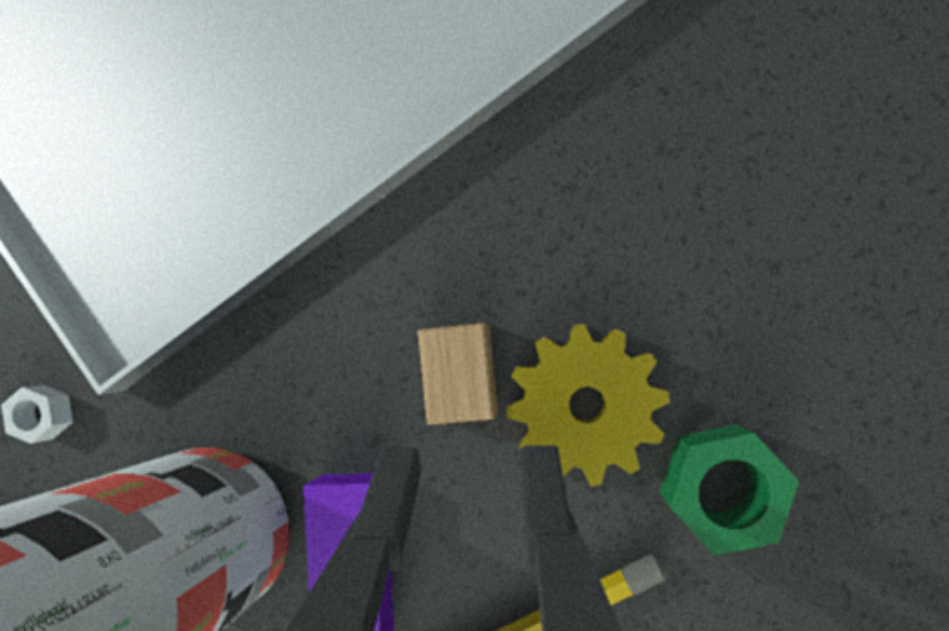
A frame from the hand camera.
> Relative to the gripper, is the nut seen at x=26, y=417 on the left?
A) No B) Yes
B
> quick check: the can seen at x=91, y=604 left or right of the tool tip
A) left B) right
A
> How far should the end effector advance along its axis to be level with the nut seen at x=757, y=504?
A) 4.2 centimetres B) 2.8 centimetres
B
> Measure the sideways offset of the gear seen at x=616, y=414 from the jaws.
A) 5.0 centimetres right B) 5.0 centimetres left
A
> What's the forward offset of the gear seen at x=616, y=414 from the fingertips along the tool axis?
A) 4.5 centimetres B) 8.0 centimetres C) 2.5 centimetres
A
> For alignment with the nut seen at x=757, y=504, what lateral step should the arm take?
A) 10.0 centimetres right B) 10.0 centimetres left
A
